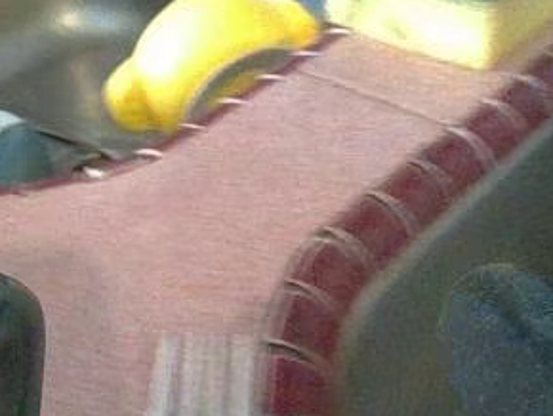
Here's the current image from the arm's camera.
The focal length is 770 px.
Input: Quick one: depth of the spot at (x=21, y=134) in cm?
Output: 41.9 cm or so.
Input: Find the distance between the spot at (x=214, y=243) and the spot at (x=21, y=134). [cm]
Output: The distance is about 26.0 cm.
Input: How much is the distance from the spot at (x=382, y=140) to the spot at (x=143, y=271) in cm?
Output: Straight line: 8.2 cm.
